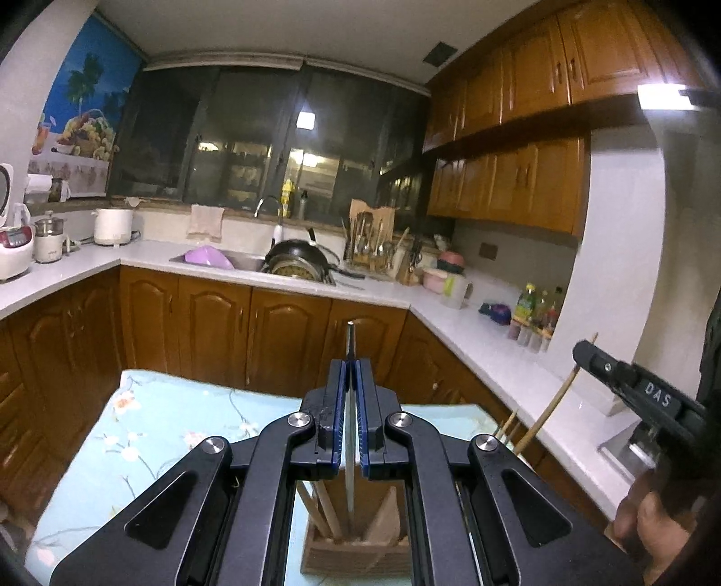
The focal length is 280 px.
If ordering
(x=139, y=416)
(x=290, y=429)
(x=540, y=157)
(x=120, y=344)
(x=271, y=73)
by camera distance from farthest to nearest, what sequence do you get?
(x=271, y=73) > (x=120, y=344) > (x=540, y=157) > (x=139, y=416) > (x=290, y=429)

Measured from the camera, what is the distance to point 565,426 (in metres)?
0.433

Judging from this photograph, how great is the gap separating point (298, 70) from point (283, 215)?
109.1cm

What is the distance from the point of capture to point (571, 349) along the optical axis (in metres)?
0.668

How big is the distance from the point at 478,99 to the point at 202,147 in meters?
1.712

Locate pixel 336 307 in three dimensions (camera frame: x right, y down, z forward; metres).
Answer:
(-0.044, 0.047, 1.212)

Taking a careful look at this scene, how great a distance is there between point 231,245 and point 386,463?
169.9 centimetres

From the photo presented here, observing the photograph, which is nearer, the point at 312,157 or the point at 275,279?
the point at 275,279

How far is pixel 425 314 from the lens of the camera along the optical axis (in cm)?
112.1

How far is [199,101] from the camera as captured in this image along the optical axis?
4.580 ft

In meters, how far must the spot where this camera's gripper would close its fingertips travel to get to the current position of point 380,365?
1.249

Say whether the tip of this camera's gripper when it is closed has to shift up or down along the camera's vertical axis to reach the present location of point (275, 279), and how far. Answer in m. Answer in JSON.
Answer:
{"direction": "up", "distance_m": 0.108}

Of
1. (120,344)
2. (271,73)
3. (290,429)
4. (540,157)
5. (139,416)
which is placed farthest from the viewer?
(271,73)

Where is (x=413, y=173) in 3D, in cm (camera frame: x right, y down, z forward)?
(47.1, -86.2, 178.6)

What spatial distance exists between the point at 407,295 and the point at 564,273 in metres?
0.796

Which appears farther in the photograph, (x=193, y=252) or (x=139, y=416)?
(x=193, y=252)

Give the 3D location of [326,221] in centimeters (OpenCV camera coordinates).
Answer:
(-13.3, -48.2, 173.6)

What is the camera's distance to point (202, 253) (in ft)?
4.040

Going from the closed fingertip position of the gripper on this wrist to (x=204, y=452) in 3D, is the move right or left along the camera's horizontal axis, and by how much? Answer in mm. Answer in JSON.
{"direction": "left", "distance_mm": 36}

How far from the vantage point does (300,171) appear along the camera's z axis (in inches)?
65.60

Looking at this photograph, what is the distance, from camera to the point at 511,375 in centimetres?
66.7

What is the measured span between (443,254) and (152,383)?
5.241 feet

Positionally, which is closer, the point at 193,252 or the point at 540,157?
the point at 540,157

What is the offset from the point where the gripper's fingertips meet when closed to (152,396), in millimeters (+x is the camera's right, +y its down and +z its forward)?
(-354, 148, 262)

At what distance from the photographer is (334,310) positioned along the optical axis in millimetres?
1215

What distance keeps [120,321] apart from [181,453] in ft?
3.811

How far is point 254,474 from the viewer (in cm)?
5.2
